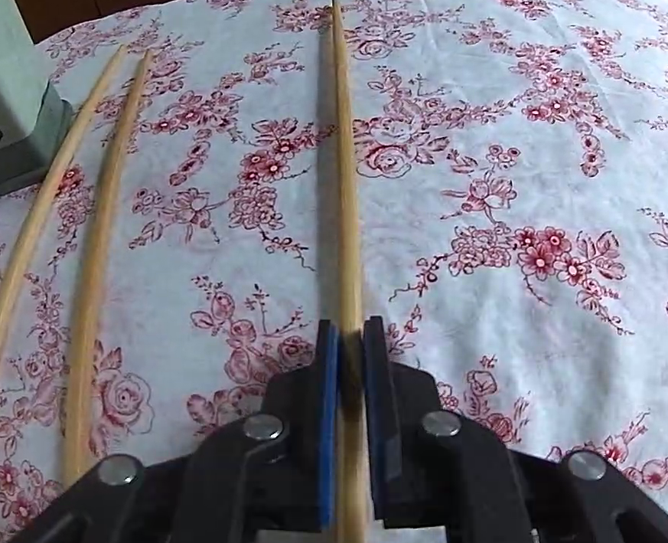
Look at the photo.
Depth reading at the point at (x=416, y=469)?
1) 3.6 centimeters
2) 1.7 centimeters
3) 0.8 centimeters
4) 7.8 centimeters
4) 7.8 centimeters
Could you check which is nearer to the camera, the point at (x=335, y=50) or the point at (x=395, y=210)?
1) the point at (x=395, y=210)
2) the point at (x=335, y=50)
1) the point at (x=395, y=210)
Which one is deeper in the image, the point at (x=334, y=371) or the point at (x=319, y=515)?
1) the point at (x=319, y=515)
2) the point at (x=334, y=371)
2) the point at (x=334, y=371)
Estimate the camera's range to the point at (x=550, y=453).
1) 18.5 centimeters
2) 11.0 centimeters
2) 11.0 centimeters
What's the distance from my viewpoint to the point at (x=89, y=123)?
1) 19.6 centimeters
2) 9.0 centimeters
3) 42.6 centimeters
1) 19.6 centimeters
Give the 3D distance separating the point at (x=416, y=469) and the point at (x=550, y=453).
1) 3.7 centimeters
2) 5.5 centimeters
2) 5.5 centimeters
